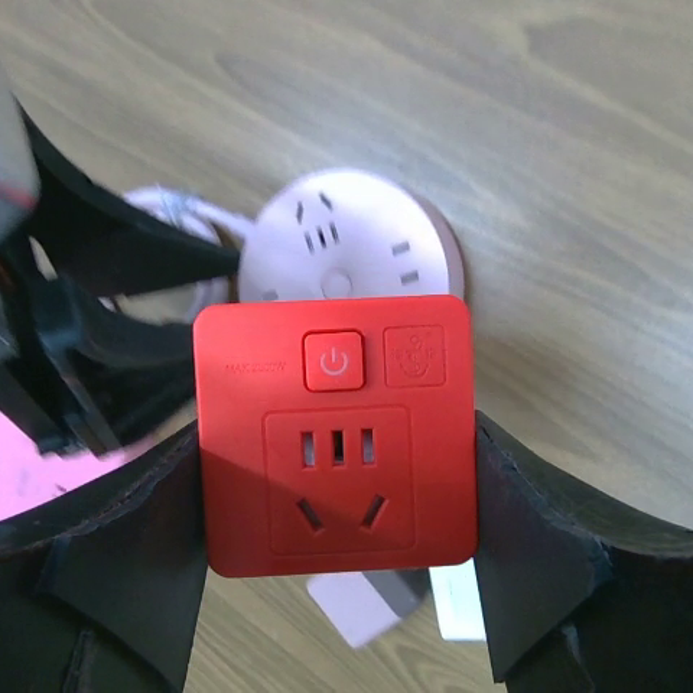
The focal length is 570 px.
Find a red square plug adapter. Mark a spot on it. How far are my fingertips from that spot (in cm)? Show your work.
Where the fingertips would meet: at (343, 424), depth ≈ 14.9 cm
Red square plug adapter: at (337, 403), depth ≈ 12.0 cm
Ahead = object depth - fingertip depth = 12.0 - 14.9 = -2.9 cm
Right of the fingertips ≈ 0.0 cm
Down from the fingertips ≈ -0.8 cm
Distance = √(ahead² + right² + down²) = √((-2.9)² + 0.0² + (-0.8)²) = 3.0 cm
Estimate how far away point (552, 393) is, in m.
0.25
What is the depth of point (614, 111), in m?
0.23
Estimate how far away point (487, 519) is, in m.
0.12
